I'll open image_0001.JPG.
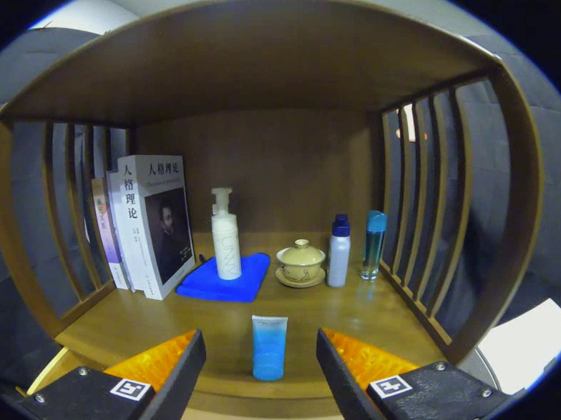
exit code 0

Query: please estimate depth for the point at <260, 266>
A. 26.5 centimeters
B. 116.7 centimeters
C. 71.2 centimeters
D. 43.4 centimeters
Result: D
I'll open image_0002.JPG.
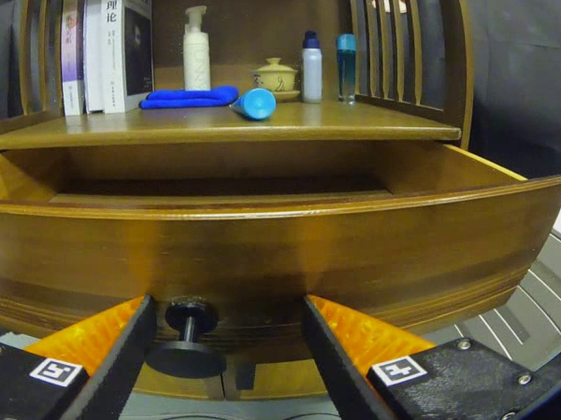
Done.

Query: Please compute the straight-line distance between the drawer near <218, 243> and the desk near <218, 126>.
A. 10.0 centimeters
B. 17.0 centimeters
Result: B
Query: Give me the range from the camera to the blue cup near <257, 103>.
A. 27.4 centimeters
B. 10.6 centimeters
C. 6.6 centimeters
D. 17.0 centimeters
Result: A
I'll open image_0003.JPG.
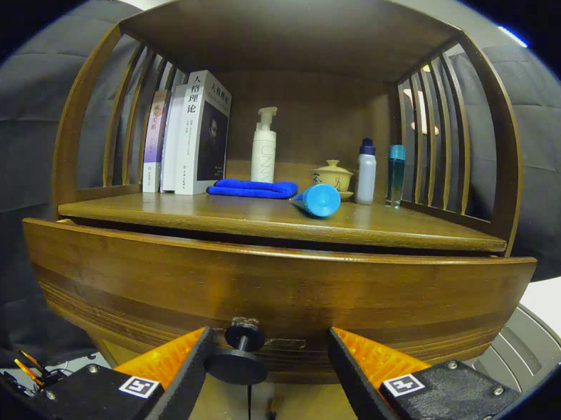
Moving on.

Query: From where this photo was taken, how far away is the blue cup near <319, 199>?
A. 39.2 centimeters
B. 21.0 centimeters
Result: B
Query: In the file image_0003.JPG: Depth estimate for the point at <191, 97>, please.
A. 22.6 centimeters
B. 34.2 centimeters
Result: B
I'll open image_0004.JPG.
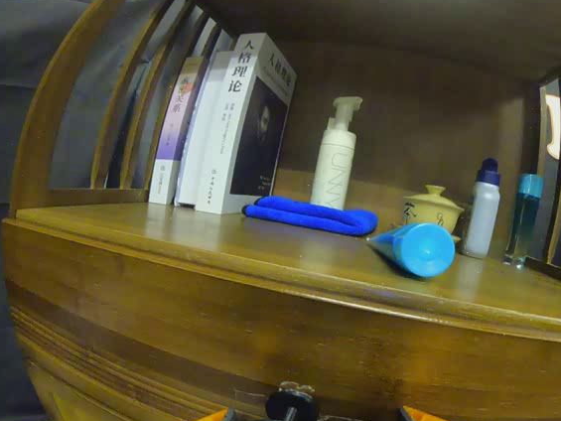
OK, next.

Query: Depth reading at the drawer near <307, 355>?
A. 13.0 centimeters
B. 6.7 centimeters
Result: A
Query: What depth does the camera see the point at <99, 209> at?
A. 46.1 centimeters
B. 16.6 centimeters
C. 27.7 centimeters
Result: C
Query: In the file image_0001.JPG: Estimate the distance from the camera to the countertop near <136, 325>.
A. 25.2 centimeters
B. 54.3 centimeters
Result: A
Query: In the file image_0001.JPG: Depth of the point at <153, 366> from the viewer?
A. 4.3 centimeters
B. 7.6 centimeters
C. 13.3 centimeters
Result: B
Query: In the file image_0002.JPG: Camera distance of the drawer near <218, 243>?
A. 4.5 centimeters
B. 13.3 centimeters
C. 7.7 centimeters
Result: B
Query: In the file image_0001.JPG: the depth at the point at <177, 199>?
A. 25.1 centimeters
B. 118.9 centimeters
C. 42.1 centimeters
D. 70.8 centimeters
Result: C
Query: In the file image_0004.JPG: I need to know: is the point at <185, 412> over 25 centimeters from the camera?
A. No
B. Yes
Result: A
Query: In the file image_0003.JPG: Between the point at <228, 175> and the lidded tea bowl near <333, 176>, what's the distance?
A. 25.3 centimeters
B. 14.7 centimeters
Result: A
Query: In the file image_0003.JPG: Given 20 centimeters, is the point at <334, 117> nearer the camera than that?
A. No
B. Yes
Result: A
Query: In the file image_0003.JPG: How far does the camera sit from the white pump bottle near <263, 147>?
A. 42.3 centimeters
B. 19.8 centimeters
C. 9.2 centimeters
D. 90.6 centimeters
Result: A
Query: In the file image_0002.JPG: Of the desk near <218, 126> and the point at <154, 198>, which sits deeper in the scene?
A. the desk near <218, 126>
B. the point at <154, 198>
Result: B
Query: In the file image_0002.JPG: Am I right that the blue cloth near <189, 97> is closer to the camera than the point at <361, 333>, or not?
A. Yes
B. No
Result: B
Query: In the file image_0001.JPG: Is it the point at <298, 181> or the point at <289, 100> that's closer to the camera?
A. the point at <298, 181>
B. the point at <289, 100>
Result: B
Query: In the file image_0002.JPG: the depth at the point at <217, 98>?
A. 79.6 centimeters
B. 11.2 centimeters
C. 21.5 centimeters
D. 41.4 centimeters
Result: D
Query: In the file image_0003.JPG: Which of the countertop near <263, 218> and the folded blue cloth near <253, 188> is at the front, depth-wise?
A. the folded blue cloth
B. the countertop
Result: B
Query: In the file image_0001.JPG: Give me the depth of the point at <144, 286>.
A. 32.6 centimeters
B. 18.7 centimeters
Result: A
